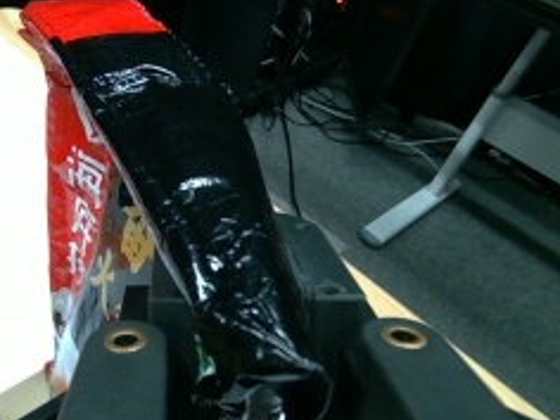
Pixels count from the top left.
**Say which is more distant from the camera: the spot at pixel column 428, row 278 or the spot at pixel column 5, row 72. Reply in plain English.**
Out of the spot at pixel column 428, row 278 and the spot at pixel column 5, row 72, the one further from the camera is the spot at pixel column 428, row 278.

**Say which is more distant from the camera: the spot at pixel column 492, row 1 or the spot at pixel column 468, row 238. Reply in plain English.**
Out of the spot at pixel column 492, row 1 and the spot at pixel column 468, row 238, the one further from the camera is the spot at pixel column 468, row 238.

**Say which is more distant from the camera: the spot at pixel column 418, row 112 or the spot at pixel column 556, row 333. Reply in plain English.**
Out of the spot at pixel column 418, row 112 and the spot at pixel column 556, row 333, the one further from the camera is the spot at pixel column 418, row 112.

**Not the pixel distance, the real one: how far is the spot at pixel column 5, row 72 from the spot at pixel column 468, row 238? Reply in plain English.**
The distance of the spot at pixel column 5, row 72 from the spot at pixel column 468, row 238 is about 4.9 ft.

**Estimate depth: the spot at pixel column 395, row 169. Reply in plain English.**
The spot at pixel column 395, row 169 lies at roughly 6.1 ft from the camera.

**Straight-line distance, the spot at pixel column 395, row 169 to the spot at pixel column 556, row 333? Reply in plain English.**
The distance separating the spot at pixel column 395, row 169 and the spot at pixel column 556, row 333 is roughly 2.2 ft.

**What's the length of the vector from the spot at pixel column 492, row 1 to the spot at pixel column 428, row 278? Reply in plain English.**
The spot at pixel column 428, row 278 lies at a distance from the spot at pixel column 492, row 1 of about 2.6 ft.

